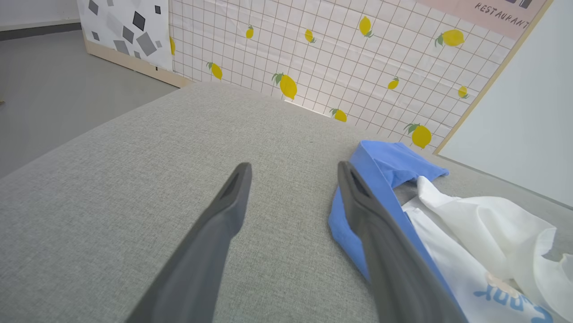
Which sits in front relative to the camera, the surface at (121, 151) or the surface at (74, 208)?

The surface at (74, 208)

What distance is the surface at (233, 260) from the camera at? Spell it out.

Seventeen centimetres

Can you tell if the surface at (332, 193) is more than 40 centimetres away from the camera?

Nope

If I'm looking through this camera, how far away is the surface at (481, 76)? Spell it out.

Seventy-two centimetres

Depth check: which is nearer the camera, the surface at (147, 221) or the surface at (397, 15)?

The surface at (147, 221)

